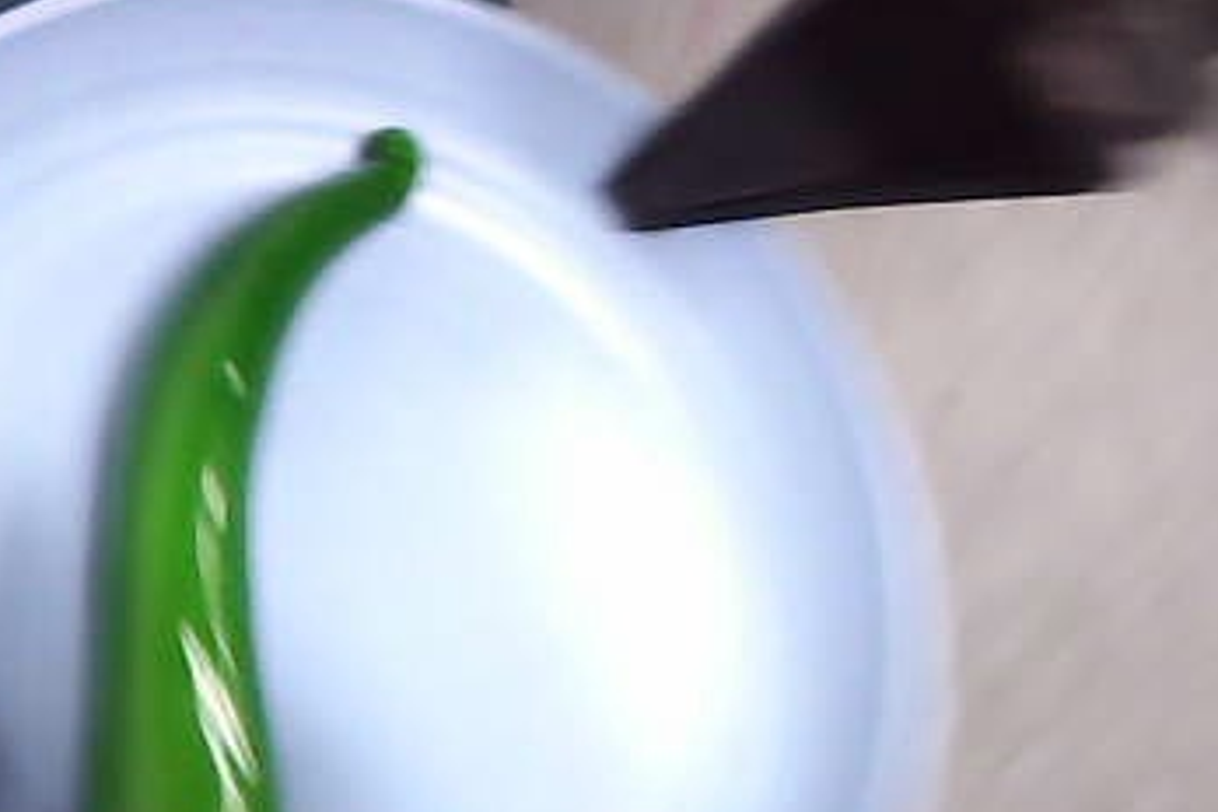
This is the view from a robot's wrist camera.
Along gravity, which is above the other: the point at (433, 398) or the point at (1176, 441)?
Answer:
point at (433, 398)
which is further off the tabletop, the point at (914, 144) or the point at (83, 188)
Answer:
point at (914, 144)
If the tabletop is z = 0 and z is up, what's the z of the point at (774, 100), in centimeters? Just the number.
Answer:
14.4
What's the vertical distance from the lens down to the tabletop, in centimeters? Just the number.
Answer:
33.5
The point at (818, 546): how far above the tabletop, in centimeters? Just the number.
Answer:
4.4
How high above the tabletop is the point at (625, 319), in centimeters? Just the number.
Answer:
7.5
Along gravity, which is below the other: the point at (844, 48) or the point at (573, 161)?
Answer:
point at (573, 161)
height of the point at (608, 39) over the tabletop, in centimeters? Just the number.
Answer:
0.0
